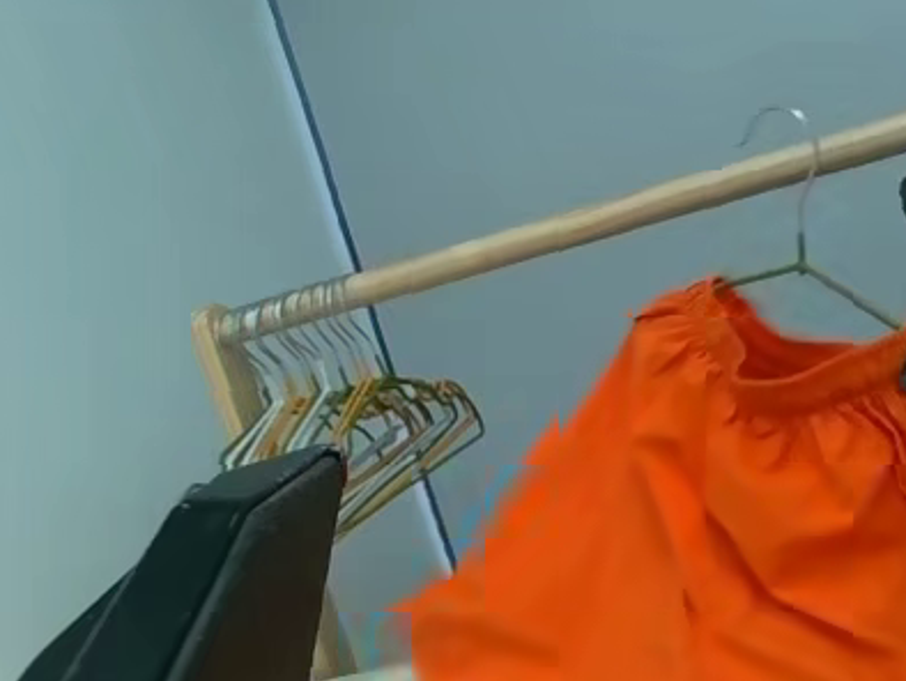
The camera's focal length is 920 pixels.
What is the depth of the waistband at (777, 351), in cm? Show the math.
Actual size ≈ 11.8 cm
Endpoints: (702, 337), (898, 374)
Apparent size = √((898 − 702)² + (374 − 337)²) = 199 px
Depth = focal length × actual size / apparent size = 920 × 11.8 / 199 = 54.6 cm
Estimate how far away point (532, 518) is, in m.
0.61
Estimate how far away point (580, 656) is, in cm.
54.9
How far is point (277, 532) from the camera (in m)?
0.08
